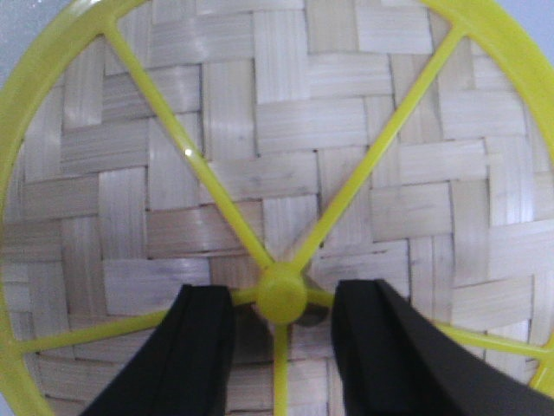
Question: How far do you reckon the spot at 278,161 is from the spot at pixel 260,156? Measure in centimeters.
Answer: Somewhere around 0.6 cm.

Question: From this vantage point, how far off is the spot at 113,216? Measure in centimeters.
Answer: It's about 13.3 cm away.

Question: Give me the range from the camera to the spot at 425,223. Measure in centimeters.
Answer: 13.1 cm from the camera.

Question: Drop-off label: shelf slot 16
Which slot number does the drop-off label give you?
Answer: Slot 16

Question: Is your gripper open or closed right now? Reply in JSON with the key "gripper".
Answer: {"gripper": "open"}

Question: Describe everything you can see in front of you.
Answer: A round yellow frame with spokes meeting at a central knob fills the view, with pale tan woven strips behind it. Two dark, blurry gripper fingers reach up from the bottom edge, one on each side of the spoke below the knob. A little of a greyish background shows at the upper corners.

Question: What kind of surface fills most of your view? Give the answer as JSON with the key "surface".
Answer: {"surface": "woven strips in a pale tan, basket-like pattern"}

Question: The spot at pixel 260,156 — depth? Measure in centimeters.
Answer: About 12.7 cm from the camera.

